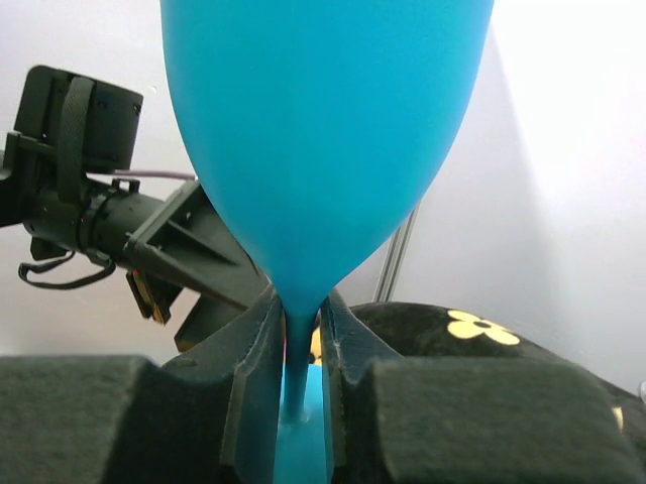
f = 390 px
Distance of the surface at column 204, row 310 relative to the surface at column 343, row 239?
~0.224 m.
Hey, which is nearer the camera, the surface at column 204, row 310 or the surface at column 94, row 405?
The surface at column 94, row 405.
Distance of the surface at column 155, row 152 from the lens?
~0.663 m.
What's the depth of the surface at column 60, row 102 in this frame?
~0.260 m.
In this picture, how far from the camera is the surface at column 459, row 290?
~0.820 m.
